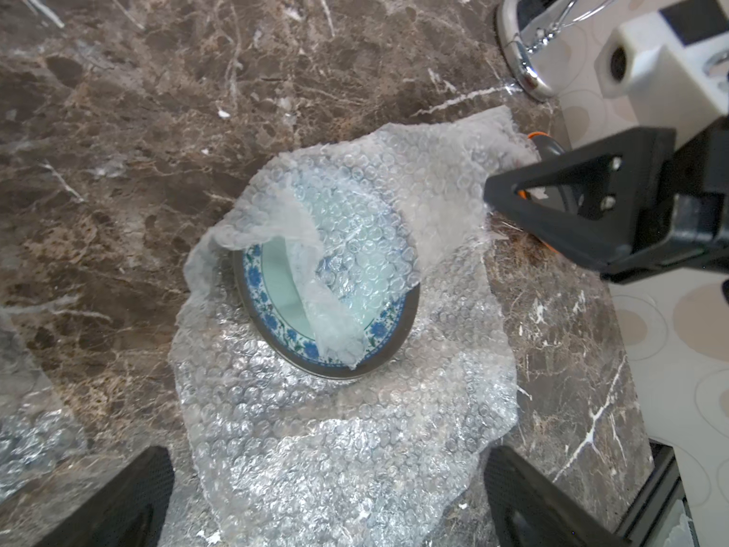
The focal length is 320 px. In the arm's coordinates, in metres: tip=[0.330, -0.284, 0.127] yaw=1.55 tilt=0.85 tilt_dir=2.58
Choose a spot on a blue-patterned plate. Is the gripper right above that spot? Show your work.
Blue-patterned plate: at (265, 283)
Spot straight below the gripper: (231, 413)
Offset right in the image ~ 0.016 m
Offset up in the image ~ 0.076 m
Image right, in the arm's axes = (cos(yaw), sin(yaw)) = (cos(1.55), sin(1.55)) = (0.021, 1.000)
Image up, in the arm's axes = (-sin(yaw), cos(yaw)) = (-1.000, 0.021)
Move = offset right * image right + offset up * image up = 0.016 * (0.021, 1.000) + 0.076 * (-1.000, 0.021) = (-0.076, 0.018) m
Target = tip + move = (0.330, -0.284) + (-0.076, 0.018) = (0.254, -0.266) m
Length of the move = sqrt((-0.076)**2 + 0.018**2) = 0.078 m
Lined up (within 0.02 m)? 0.078 >= 0.02, so no
